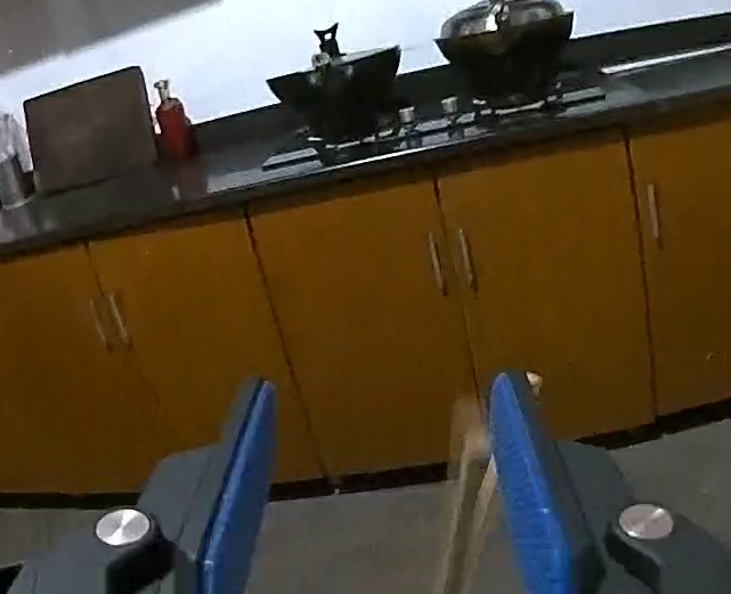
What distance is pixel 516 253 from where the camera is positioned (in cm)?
137.8

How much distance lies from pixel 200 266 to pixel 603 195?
2.753 feet

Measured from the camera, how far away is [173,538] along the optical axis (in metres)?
0.084

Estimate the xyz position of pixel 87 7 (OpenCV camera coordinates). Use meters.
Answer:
(-0.843, -0.844, 1.859)

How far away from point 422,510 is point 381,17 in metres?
1.255

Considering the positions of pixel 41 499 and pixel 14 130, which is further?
pixel 14 130

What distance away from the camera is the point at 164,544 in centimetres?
8.2

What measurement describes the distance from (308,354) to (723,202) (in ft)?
3.041

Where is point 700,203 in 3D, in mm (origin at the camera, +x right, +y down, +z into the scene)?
(673, -175, 1293)

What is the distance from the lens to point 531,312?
1.424 meters

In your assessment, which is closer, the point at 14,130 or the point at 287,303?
the point at 287,303

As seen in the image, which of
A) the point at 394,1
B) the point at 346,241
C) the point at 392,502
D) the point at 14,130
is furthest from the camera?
the point at 14,130

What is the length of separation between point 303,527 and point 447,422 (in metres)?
0.412

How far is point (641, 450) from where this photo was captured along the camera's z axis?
1501mm

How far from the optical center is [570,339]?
1.441 m

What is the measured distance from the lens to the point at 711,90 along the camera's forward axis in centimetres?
120.6

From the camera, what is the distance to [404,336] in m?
1.474

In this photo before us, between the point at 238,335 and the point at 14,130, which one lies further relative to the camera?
the point at 14,130

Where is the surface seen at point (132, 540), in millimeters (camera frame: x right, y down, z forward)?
(-28, 30, 79)

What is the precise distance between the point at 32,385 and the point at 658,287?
4.914 ft

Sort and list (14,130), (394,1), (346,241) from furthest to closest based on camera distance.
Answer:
1. (14,130)
2. (394,1)
3. (346,241)

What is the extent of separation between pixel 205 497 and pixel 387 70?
1.520m

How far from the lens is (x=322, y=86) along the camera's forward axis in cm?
147.1
